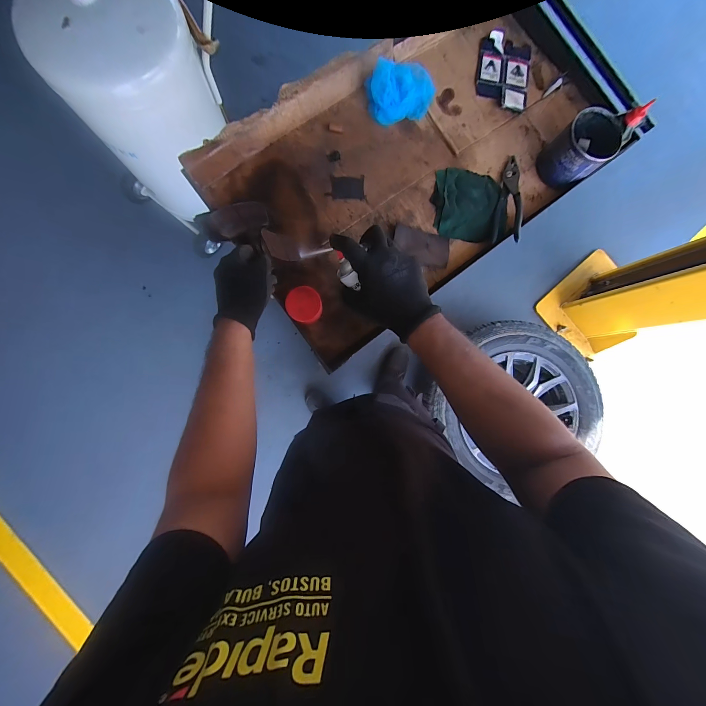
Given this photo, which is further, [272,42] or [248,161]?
[272,42]

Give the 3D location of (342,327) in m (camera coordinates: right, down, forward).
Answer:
(-0.021, -0.050, 0.599)

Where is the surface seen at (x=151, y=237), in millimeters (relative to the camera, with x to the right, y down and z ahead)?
(-952, -544, 1425)

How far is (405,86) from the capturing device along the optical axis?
1.928 ft

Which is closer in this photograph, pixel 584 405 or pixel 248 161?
pixel 248 161

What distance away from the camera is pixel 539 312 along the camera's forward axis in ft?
4.952

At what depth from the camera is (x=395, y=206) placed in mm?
616

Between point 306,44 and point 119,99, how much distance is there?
1368 mm

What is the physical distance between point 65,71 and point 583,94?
1.195 m

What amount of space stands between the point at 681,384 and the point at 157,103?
1687 millimetres

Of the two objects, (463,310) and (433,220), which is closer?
(433,220)

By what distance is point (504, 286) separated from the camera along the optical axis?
1.559 m

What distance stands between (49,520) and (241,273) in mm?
1925

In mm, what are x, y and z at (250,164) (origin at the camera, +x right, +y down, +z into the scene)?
(-203, -376, 601)

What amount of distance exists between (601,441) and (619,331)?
1.686 ft

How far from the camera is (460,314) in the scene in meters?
1.698

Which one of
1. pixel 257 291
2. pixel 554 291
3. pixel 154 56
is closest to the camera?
pixel 257 291

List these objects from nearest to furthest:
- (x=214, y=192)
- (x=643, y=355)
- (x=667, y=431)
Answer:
1. (x=214, y=192)
2. (x=667, y=431)
3. (x=643, y=355)

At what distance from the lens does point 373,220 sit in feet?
2.011

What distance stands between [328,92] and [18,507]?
2.122 m

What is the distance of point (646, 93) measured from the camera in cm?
170.9

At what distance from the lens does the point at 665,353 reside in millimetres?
1015

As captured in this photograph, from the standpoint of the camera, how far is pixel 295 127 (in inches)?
23.93
